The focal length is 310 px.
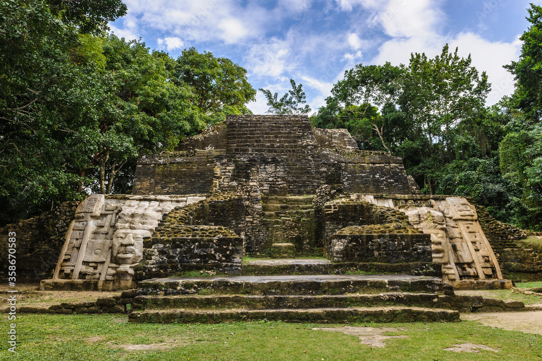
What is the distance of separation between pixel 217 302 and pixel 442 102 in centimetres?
2020

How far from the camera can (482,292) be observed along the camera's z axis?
6.01m

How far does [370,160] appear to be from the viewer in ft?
41.4

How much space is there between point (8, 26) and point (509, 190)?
16772mm

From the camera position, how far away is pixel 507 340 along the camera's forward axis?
9.84 feet

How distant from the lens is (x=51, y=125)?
21.5 feet

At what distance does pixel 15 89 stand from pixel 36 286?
424 cm

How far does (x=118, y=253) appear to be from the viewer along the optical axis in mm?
6398

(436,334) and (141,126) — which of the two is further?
(141,126)

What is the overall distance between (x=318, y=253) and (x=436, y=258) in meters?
2.35

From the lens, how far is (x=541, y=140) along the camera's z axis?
945 cm

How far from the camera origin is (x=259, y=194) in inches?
306

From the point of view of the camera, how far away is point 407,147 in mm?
19688

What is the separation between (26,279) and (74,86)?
465cm

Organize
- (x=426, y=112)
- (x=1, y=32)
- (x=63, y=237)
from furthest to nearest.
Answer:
(x=426, y=112)
(x=63, y=237)
(x=1, y=32)

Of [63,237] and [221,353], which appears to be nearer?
[221,353]

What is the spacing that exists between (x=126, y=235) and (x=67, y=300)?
160 centimetres

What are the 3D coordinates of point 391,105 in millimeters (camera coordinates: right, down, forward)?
(8227, -5139, 21469)

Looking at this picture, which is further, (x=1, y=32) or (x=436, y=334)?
(x=1, y=32)

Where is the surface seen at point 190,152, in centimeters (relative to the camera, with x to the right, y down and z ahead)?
(-326, -114, 1275)

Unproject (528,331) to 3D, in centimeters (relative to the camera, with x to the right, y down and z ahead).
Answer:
(276, 161, 337)

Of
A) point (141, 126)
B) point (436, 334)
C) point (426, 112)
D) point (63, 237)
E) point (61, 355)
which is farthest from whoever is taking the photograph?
point (426, 112)

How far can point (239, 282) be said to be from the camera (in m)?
4.11
